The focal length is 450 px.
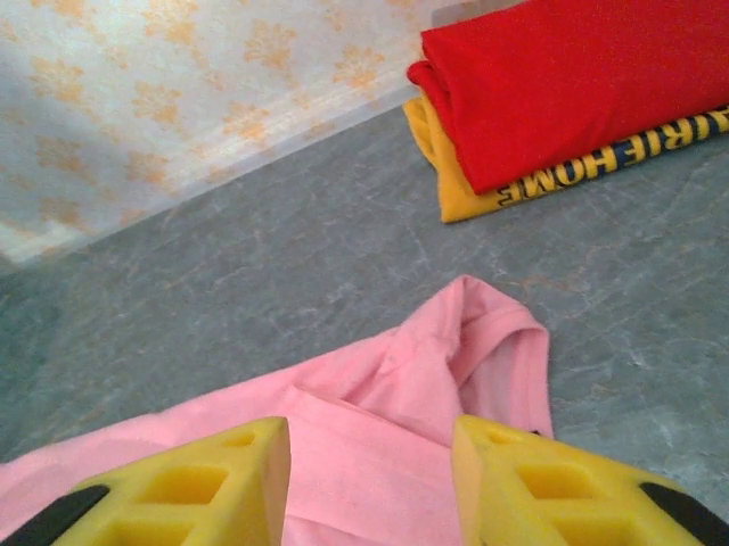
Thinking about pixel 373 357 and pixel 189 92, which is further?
pixel 189 92

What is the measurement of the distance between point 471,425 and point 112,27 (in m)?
0.503

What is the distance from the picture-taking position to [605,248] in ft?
0.969

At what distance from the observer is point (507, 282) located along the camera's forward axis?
30.9 cm

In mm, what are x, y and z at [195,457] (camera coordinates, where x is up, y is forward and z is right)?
(-31, 72, -28)

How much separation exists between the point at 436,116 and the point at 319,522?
0.330 m

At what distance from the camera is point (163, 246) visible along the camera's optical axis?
50.1 centimetres

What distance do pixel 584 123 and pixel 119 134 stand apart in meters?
0.482

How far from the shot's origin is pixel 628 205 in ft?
1.005

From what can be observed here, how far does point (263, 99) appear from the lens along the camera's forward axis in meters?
0.495

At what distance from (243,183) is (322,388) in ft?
0.959

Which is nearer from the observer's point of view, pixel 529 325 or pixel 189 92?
pixel 529 325

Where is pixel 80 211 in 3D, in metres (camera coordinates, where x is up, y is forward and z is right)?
(0.077, 0.578, -0.379)

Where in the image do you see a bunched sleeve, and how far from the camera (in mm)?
(478, 342), 279 mm

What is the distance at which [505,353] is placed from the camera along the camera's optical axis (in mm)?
275

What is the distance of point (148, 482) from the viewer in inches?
2.58

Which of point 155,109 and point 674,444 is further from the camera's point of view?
point 155,109

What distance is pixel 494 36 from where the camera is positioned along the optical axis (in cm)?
39.5

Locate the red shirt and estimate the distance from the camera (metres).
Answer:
(581, 80), 0.335 metres
